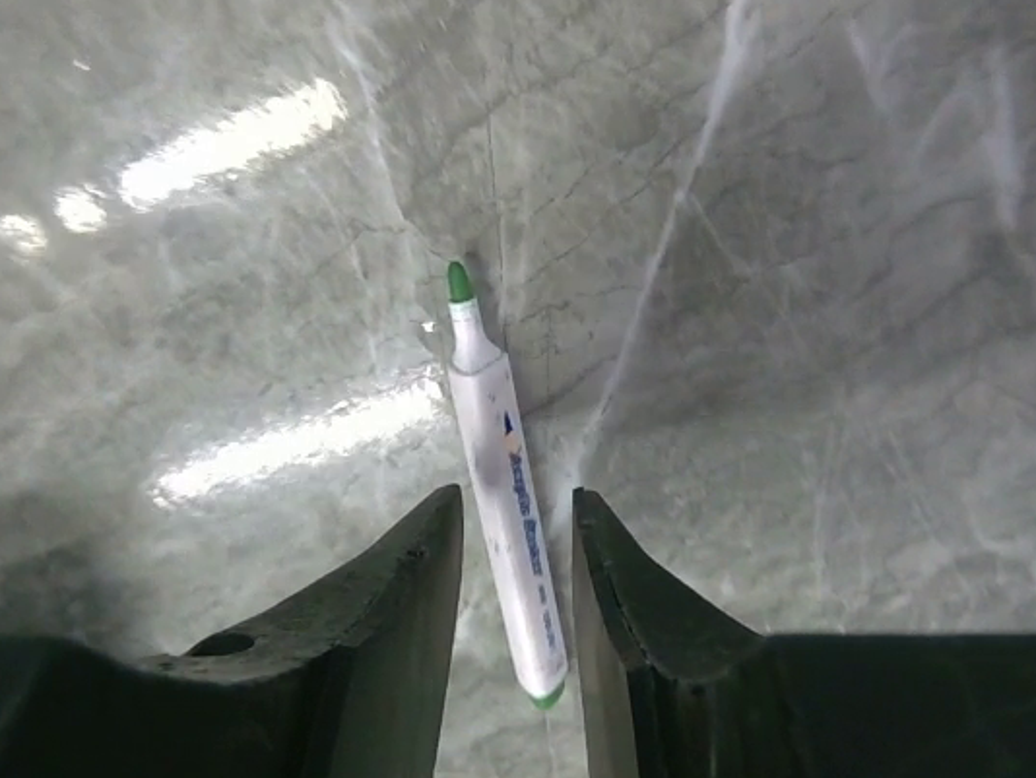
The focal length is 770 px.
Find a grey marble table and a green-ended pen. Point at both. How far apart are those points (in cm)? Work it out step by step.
Grey marble table: at (875, 241), depth ≈ 14.4 cm
Green-ended pen: at (493, 464), depth ≈ 16.0 cm
Gap across the image ≈ 8.5 cm
Depth gap = 16.0 - 14.4 = 1.6 cm
Distance = √(gap across the image² + depth gap²) = √(8.5² + 1.6²) = 8.6 cm
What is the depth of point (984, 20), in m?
0.126
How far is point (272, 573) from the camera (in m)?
0.187
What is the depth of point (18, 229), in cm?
14.9
